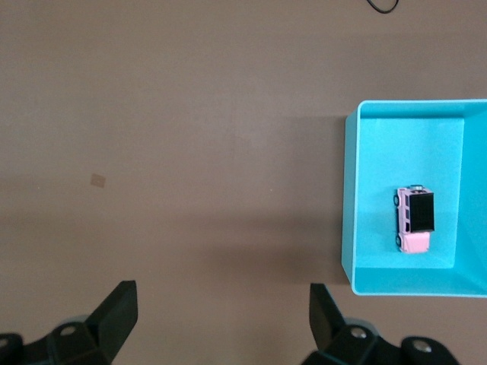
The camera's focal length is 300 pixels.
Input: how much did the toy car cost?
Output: i can't tell the toy car's price from a photo.
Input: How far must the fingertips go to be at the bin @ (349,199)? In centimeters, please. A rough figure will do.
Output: 41
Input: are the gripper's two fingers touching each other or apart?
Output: the two fingers are apart, with a wide gap between them.
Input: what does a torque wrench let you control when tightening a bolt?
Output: how much turning force is applied
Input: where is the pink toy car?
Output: the pink toy car is inside the blue bin.
